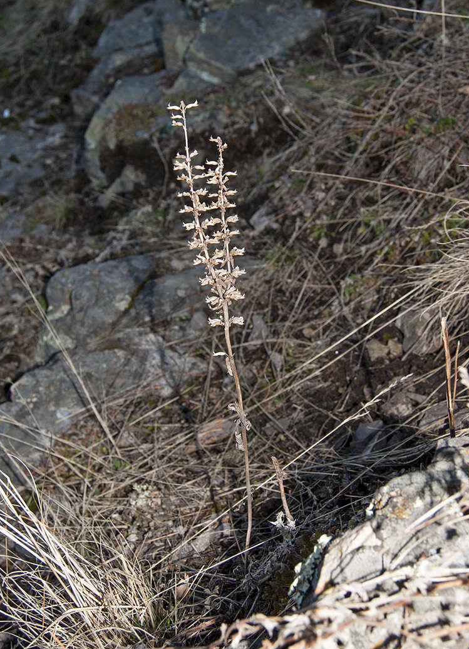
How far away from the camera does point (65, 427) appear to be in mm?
2700

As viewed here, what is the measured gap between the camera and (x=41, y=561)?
2.16m

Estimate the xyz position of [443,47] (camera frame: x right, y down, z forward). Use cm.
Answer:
(141, -187, 303)

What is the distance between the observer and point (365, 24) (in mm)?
3874

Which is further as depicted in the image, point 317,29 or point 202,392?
point 317,29

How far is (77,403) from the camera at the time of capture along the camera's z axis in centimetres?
279

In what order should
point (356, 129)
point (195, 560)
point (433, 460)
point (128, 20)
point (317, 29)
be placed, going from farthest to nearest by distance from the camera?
point (128, 20)
point (317, 29)
point (356, 129)
point (195, 560)
point (433, 460)

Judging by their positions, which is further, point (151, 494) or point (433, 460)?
point (151, 494)

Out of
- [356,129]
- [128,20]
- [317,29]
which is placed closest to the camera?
[356,129]

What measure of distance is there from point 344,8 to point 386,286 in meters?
3.09

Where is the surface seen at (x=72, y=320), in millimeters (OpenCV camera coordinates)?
(-1113, -33, 3127)

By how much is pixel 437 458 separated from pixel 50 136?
16.6ft

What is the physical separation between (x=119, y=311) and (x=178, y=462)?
1.17 meters

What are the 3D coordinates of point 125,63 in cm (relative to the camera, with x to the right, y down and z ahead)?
(-112, -268, 456)

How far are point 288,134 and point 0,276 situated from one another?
8.53ft

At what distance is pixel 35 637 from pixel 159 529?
607mm

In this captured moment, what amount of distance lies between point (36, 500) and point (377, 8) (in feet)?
15.1

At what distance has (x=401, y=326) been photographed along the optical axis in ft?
7.92

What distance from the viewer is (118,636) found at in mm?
1716

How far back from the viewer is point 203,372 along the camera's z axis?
2.78 meters

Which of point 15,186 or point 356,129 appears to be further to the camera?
point 15,186

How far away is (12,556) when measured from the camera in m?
2.11

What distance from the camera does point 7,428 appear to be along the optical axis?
2.73m
